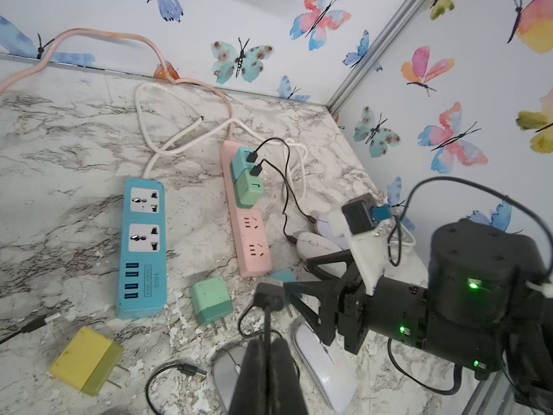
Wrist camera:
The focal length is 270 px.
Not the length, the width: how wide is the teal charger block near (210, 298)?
44 mm

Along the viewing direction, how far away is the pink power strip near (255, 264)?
380 mm

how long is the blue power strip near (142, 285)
160 mm

